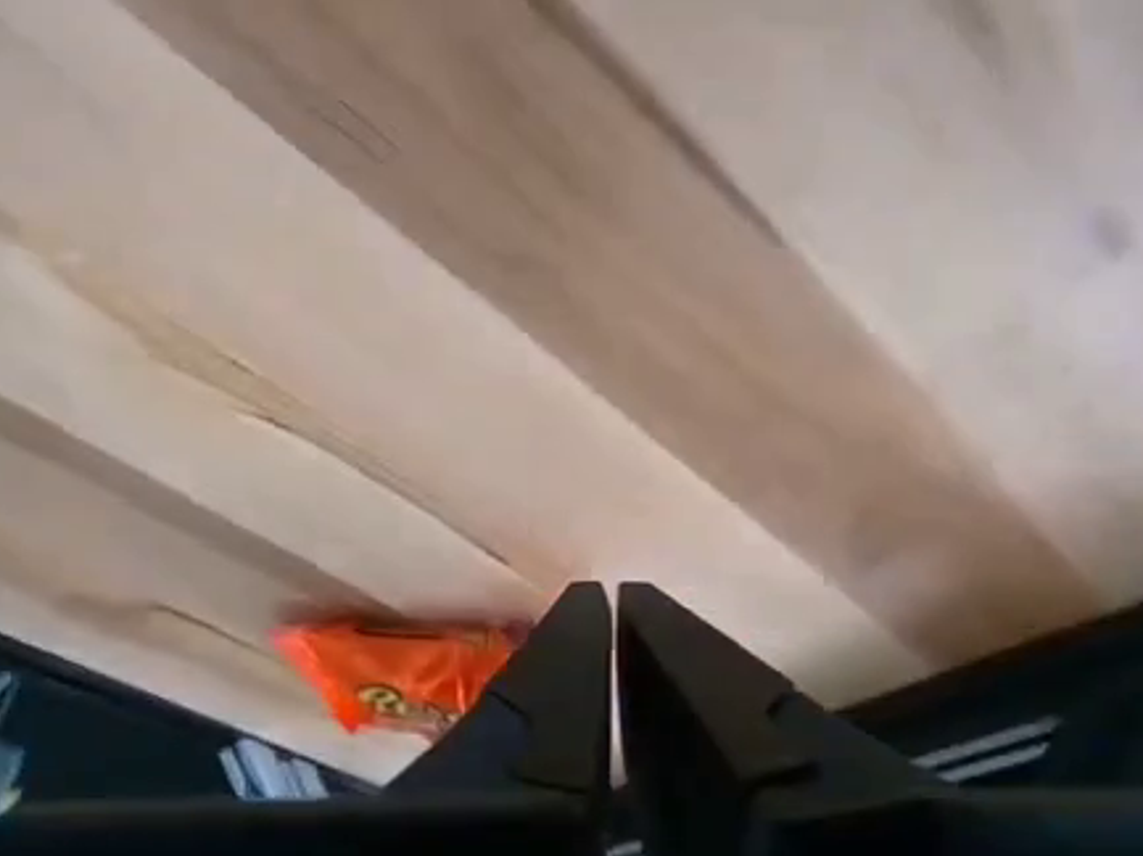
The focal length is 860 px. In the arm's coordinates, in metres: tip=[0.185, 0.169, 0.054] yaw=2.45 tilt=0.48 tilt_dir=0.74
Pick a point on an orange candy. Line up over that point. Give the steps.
Orange candy: pixel (389, 667)
Going straight down, the gripper lands at: (635, 326)
Error right in the picture ≈ -0.055 m
Error up in the picture ≈ -0.101 m
Picture right, in the arm's axes = (cos(yaw), sin(yaw)) = (cos(2.45), sin(2.45)) = (-0.770, 0.638)
Picture up, in the arm's axes = (-sin(yaw), cos(yaw)) = (-0.638, -0.770)
Move = error right * picture right + error up * picture up = -0.055 * (-0.770, 0.638) + (-0.101) * (-0.638, -0.770) = (0.107, 0.043) m
New position = tip + move = (0.185, 0.169) + (0.107, 0.043) = (0.292, 0.212) m
Distance to move = sqrt(0.107^2 + 0.043^2) = 0.115 m
Lined up to begin with (within 0.02 m)? 0.115 >= 0.02, so no
